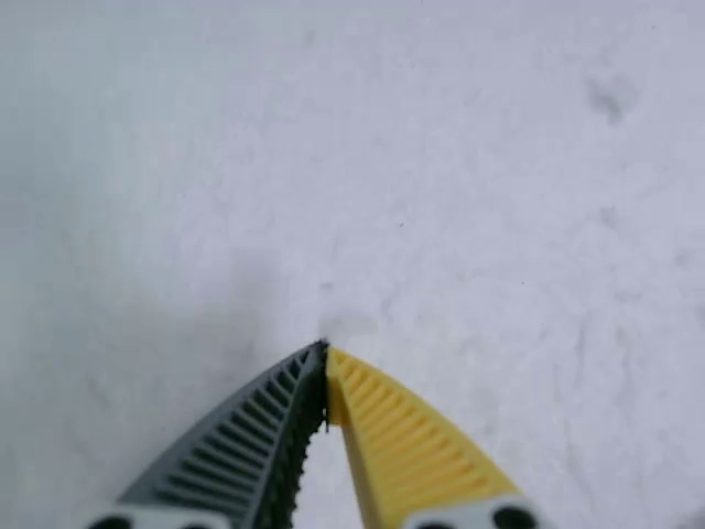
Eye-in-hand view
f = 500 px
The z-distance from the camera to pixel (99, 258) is 16 centimeters.
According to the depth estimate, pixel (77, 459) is 15 centimeters from the camera.
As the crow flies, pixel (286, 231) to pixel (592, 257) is 11 centimeters.
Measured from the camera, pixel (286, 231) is 17 centimeters away.
